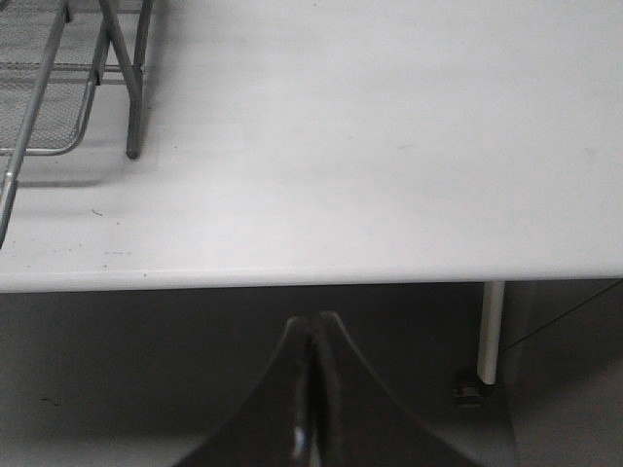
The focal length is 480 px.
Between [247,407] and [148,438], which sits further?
[148,438]

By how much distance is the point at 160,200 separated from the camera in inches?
15.98

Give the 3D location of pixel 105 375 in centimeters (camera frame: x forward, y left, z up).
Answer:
(106.4, 44.6, -33.7)

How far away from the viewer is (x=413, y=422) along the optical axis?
0.069 m

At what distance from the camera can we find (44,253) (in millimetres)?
380

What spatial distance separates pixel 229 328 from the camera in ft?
3.461

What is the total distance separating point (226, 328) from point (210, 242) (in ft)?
2.399

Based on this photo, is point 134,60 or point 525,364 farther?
point 525,364

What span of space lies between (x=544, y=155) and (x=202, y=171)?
0.310 m

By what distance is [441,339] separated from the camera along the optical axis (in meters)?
1.114

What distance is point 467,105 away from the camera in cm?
46.7

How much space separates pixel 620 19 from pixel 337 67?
329 millimetres

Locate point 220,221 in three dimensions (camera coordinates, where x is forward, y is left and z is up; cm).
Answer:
(39.9, 7.3, 0.1)

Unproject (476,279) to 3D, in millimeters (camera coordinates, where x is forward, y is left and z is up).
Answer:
(391, -137, -47)

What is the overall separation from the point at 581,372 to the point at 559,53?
1.416 feet

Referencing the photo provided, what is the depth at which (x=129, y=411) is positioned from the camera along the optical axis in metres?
1.040

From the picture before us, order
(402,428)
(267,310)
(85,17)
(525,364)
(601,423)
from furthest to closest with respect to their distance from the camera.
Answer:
(267,310) → (525,364) → (601,423) → (85,17) → (402,428)

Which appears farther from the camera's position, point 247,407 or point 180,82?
point 180,82

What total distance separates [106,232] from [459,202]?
297mm

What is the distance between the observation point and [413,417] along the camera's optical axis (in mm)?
72

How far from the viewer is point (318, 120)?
45.2cm

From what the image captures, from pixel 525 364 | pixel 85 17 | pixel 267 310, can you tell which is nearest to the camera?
pixel 85 17

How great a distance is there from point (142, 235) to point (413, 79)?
29.8 cm
